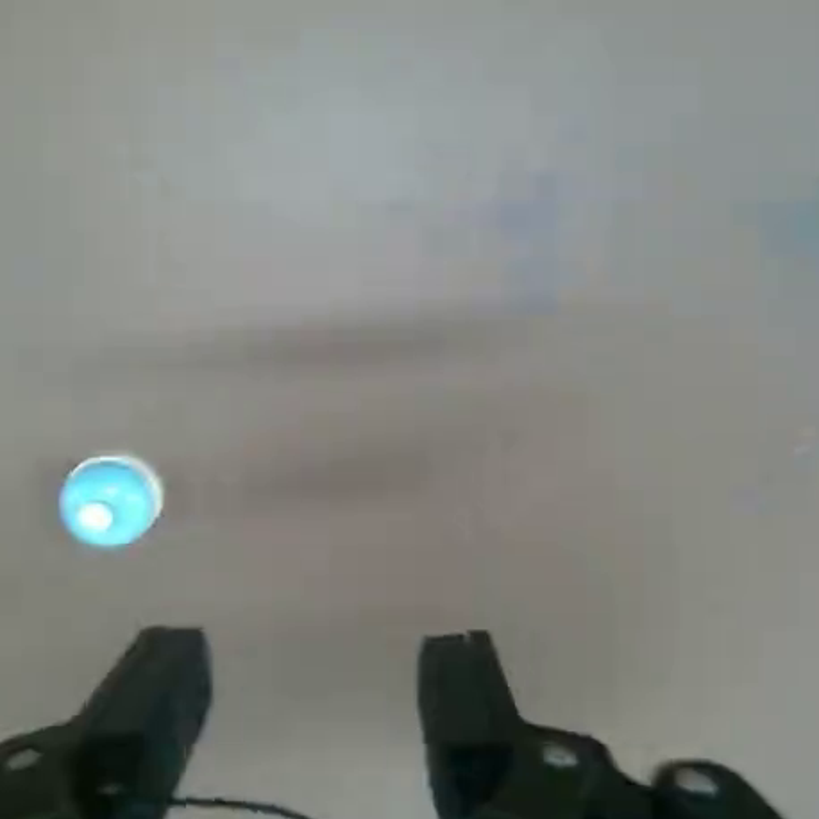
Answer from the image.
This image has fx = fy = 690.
From where this photo was taken, how far away is the blue bell, in centimeters? Answer: Around 44.9 cm.
how wide would u say the blue bell is
Give it in centimeters. Answer: Roughly 6.5 cm.
